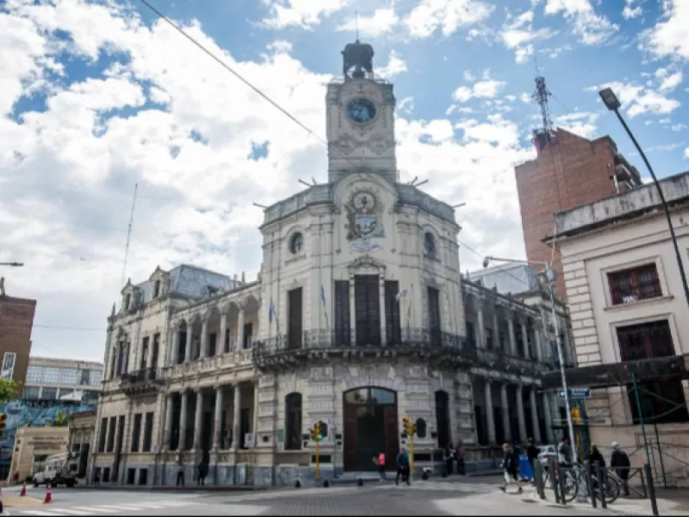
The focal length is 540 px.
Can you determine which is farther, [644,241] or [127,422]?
[127,422]

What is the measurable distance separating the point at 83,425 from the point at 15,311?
2784 centimetres

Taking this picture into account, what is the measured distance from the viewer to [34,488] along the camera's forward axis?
41031mm

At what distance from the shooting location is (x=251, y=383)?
34406 mm

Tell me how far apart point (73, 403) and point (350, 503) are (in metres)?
65.5

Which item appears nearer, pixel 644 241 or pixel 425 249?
pixel 644 241

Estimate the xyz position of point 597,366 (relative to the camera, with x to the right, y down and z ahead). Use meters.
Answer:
(9.01, 3.85, 19.42)

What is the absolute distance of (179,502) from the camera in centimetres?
1827

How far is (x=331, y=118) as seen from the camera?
35.2 meters

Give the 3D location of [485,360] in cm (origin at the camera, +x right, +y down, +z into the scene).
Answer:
(925, 670, 3578)

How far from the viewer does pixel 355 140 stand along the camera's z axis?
1358 inches

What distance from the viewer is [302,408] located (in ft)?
95.6

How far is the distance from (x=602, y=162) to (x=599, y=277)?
38599 millimetres

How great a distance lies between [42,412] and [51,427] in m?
9.00

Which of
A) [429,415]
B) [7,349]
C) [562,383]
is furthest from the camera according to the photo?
[7,349]

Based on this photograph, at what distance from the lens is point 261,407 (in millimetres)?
31141

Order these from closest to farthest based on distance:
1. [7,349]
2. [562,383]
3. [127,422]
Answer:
[562,383]
[127,422]
[7,349]

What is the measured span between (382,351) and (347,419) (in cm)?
392

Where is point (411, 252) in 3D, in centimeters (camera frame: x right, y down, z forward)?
(383, -37, 3125)

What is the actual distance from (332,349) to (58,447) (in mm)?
45240

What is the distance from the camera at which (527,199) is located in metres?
63.1

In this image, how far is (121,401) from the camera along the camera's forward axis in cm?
4491

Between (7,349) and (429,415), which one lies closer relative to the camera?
(429,415)
